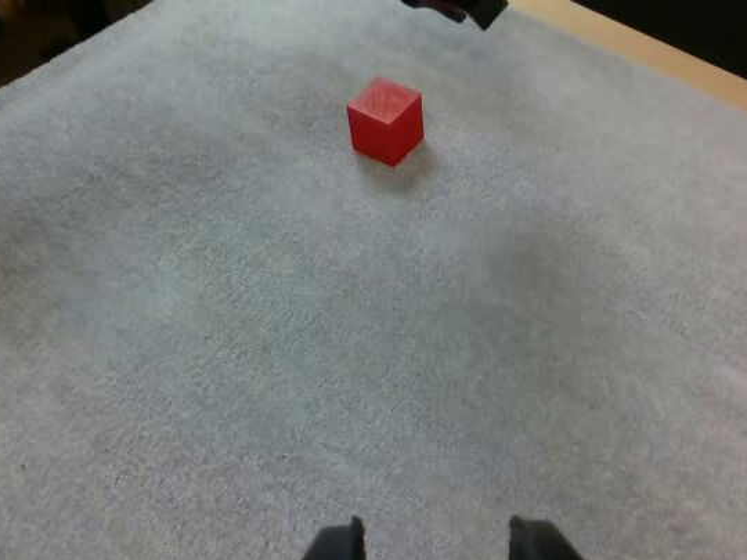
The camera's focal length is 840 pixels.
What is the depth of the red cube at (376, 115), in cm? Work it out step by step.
True size ~ 6.1 cm
Opposite edges: (348, 103), (423, 137)
Apparent size = sqrt((423 - 348)**2 + (137 - 103)**2) = 82 px
Distance from the camera = focal length * true size / apparent size = 840 * 6.1 / 82 = 62.5 cm
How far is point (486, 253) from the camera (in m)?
0.56
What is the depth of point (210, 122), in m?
0.66
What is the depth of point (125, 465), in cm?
48.2
